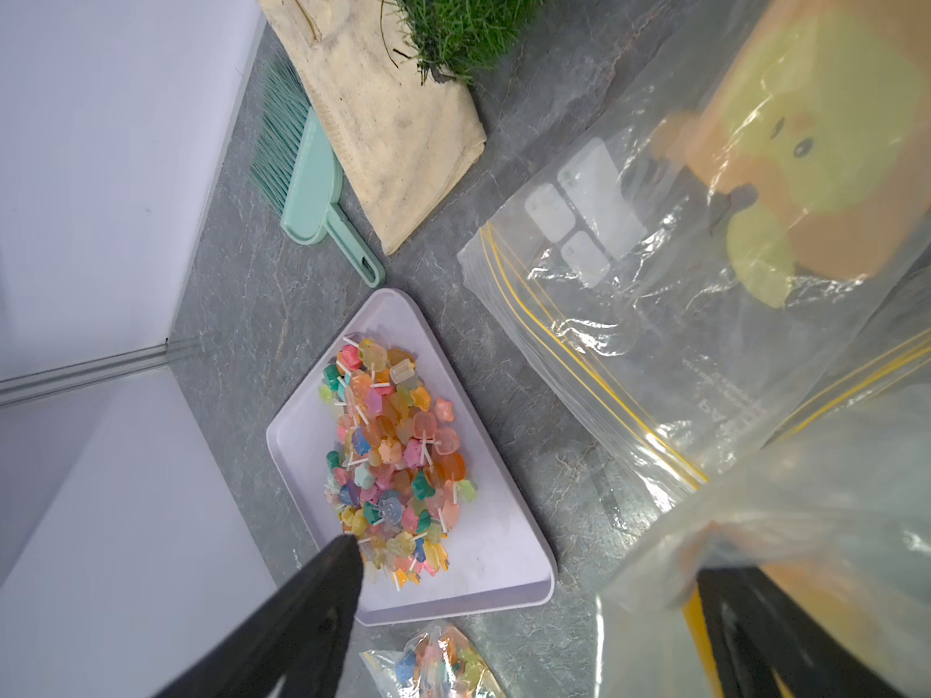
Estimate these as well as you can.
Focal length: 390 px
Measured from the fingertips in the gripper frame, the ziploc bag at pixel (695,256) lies 86 mm right, 33 mm up and 136 mm forward.
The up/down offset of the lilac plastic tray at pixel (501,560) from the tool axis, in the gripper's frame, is 218 mm down.
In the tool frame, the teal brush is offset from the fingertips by 207 mm left, 58 mm up and 311 mm forward.
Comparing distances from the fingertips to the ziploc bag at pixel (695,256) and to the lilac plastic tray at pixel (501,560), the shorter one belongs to the ziploc bag.
